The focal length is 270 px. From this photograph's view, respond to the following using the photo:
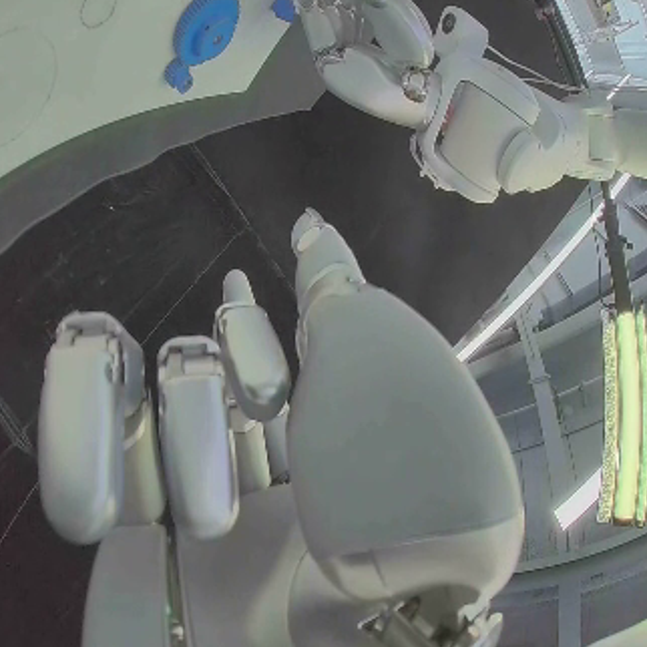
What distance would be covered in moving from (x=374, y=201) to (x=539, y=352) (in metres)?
2.44

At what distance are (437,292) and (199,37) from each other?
121.3 centimetres

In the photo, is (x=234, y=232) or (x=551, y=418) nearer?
(x=234, y=232)

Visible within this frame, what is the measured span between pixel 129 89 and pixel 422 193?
1.04 metres

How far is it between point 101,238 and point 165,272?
20.3 cm

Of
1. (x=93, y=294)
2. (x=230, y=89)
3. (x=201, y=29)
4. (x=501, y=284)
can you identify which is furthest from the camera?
(x=501, y=284)

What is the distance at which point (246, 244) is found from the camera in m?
0.86

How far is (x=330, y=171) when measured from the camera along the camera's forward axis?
909mm

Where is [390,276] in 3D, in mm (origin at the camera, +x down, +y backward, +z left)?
(-160, -1125, -285)

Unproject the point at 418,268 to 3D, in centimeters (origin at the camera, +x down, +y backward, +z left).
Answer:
(-19.2, -113.3, -41.6)

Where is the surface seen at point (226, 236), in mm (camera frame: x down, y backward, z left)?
(-226, -824, 313)

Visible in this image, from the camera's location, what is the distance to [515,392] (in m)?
2.41

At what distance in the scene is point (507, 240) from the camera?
112.4 cm

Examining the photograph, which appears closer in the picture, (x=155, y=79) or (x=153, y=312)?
(x=155, y=79)

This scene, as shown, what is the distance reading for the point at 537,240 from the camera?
114.9cm

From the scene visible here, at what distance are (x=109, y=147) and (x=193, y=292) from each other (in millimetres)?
603

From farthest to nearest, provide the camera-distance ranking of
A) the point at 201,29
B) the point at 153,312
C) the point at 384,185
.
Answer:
the point at 384,185 → the point at 153,312 → the point at 201,29

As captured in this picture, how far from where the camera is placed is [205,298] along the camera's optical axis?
2.565 feet

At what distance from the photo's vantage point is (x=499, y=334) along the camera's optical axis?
251.1cm

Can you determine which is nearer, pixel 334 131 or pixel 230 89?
pixel 230 89

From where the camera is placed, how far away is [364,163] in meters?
0.92

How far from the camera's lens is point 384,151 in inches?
35.35

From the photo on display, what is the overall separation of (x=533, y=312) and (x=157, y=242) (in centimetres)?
339.4
